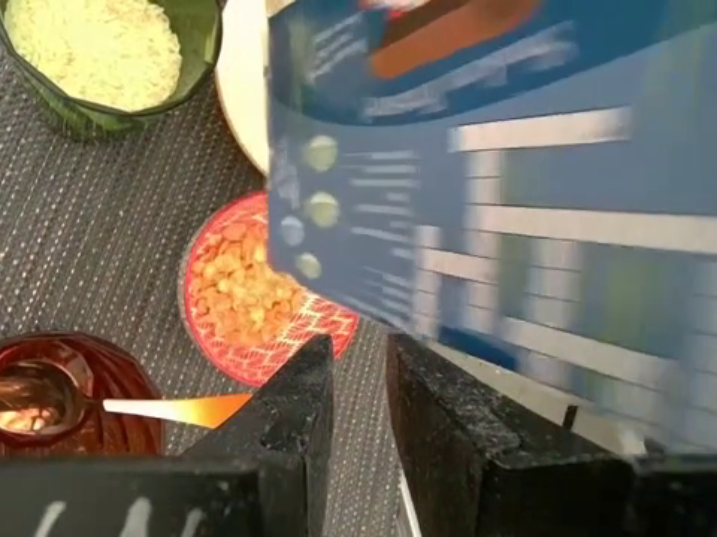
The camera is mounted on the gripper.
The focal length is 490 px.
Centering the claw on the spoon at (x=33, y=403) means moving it 149 mm to the left and 86 mm down.
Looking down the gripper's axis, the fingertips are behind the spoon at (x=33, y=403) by 104 mm.
